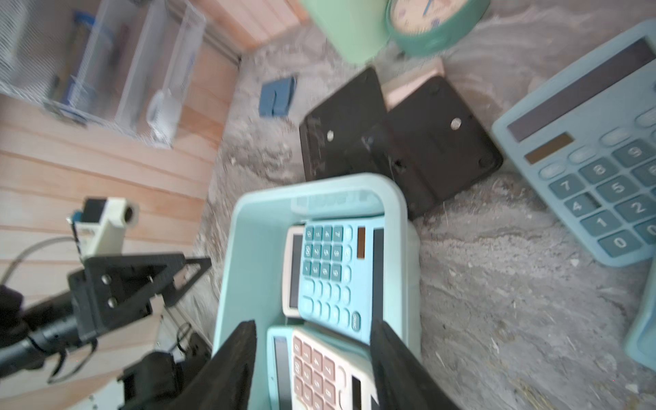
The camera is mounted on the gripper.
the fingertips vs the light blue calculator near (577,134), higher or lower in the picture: lower
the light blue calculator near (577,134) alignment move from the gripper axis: right 23 centimetres, up 5 centimetres
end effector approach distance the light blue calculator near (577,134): 14 centimetres
